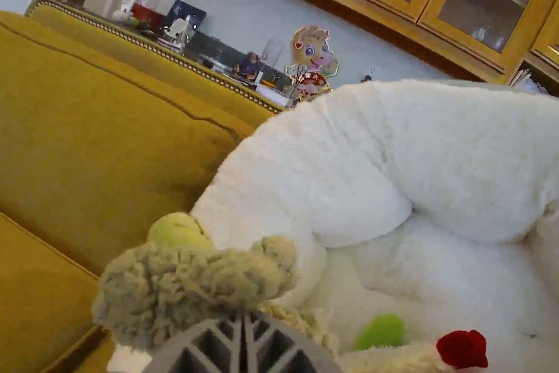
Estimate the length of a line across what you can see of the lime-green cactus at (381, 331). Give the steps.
Physical size ≈ 4.3 cm
Endpoints: (359, 333), (404, 329)
Size in the image = √((404 − 359)² + (333 − 329)²) = 45 px
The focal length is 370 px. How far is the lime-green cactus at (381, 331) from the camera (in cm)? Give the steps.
Depth = focal length × physical size ÷ size in the image = 370 × 4.3 ÷ 45 = 35.4 cm
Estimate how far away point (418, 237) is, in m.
0.364
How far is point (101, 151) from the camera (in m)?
0.516
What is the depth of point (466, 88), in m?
0.259
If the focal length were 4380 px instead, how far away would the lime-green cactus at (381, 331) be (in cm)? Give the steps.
Depth = focal length × physical size ÷ size in the image = 4380 × 4.3 ÷ 45 = 418.5 cm
